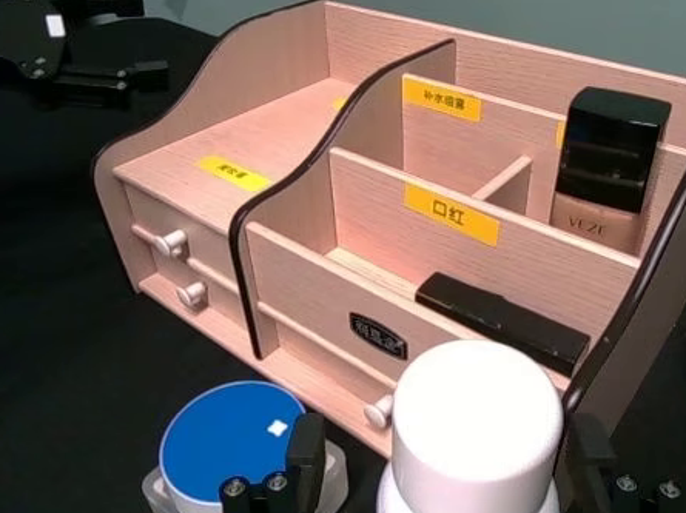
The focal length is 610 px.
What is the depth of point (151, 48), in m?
0.747
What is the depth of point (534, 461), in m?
0.139
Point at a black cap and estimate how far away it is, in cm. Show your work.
Pixel: (615, 128)
Opposite edges: (595, 201), (624, 92)
Apparent size = sqrt((624 - 595)^2 + (201 - 92)^2) = 113 px
Real size: about 4.5 cm
Depth = focal length * real size / apparent size = 610 * 4.5 / 113 = 24.3 cm
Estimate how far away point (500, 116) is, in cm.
30.1
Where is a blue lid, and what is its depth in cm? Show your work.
Pixel: (232, 432)
Opposite edges: (162, 472), (299, 403)
Apparent size = sqrt((299 - 162)^2 + (472 - 403)^2) = 153 px
Real size: about 5.3 cm
Depth = focal length * real size / apparent size = 610 * 5.3 / 153 = 21.1 cm
